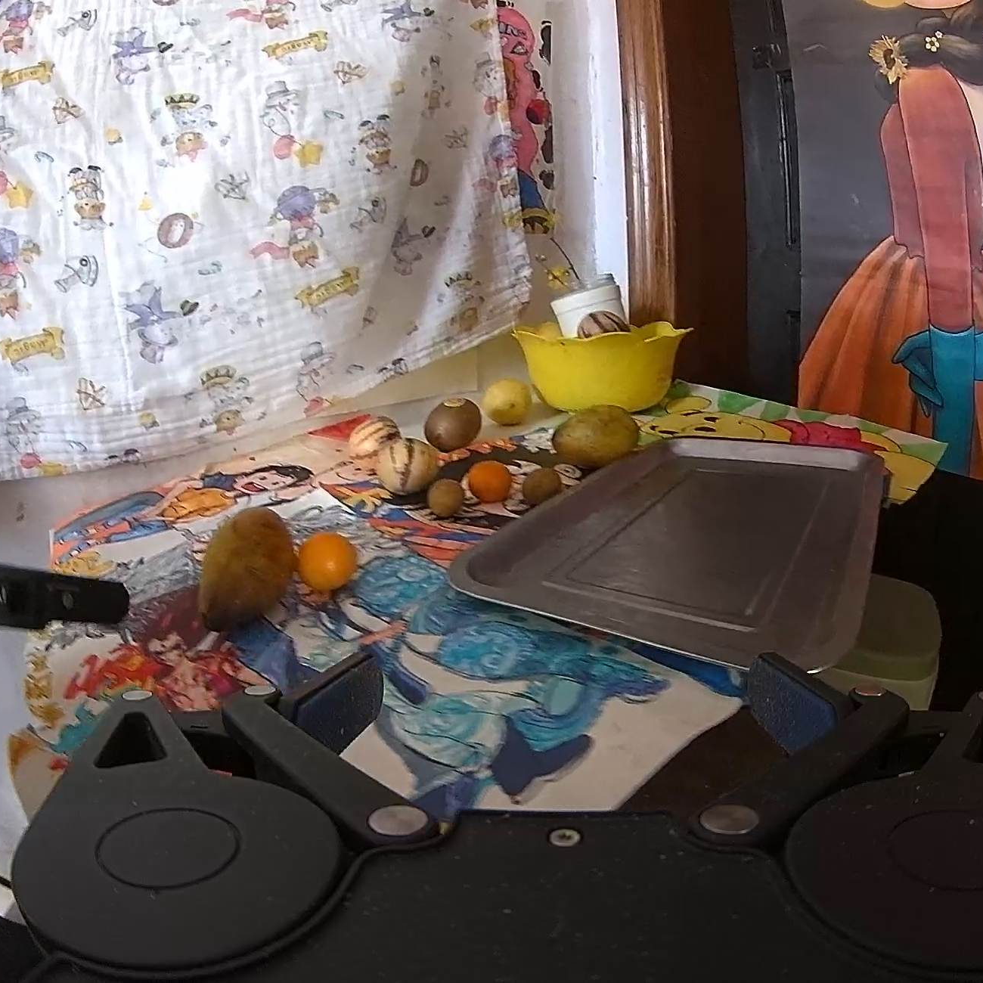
### For my lab report, what is the width of the striped fruit at (409, 466)? A rough figure will do.
5 cm or so.

### how far the striped fruit at (409, 466) from the metal tray at (716, 550)
A rough figure will do.
Best guess: 23 cm.

### How far away from the viewer does the yellow bowl at (624, 370) sit? A rough figure will do.
It's roughly 60 cm from the lens.

### Find which of the metal tray at (716, 550) and the striped fruit at (409, 466) lies farther from the camera.
the striped fruit

